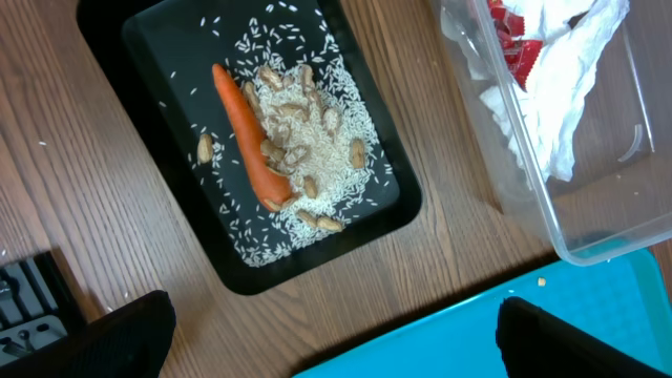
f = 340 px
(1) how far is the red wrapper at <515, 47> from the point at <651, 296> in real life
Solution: approx. 30.1 centimeters
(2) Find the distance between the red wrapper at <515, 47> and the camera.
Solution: approx. 26.4 centimeters
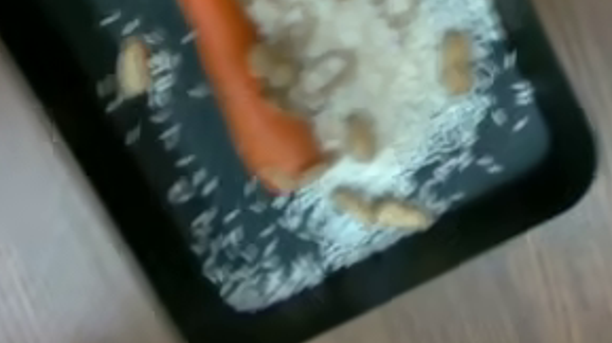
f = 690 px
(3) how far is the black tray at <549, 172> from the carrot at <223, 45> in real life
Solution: approx. 15.2 centimeters
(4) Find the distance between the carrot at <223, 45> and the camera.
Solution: approx. 29.3 centimeters
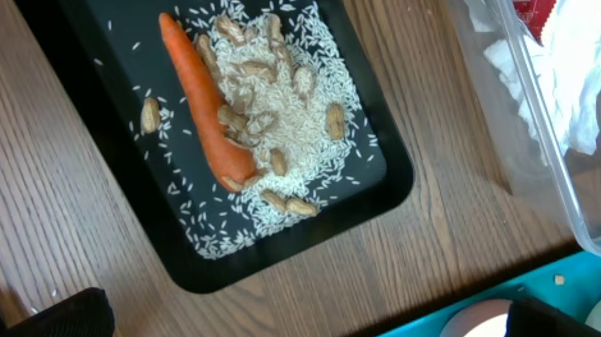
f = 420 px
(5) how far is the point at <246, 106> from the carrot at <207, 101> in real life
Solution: approx. 2.7 centimeters
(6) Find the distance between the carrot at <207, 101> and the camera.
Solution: approx. 29.2 centimeters
